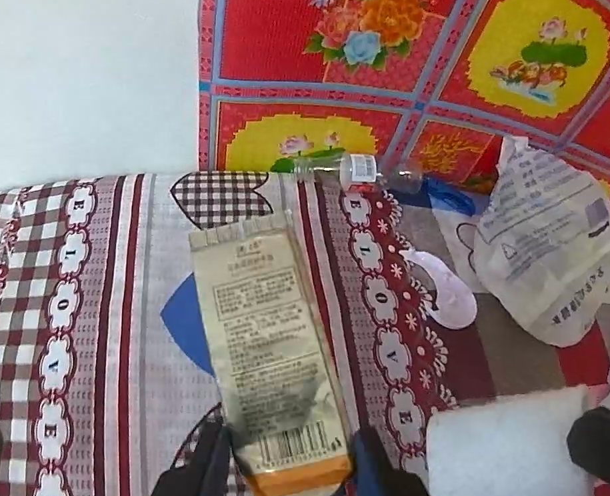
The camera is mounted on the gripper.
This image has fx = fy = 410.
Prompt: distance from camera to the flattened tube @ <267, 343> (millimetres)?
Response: approximately 134 millimeters

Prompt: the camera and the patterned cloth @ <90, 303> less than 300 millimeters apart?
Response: yep

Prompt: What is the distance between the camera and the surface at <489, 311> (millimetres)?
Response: approximately 288 millimeters

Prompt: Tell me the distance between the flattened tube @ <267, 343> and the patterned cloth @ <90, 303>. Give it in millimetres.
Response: approximately 153 millimeters

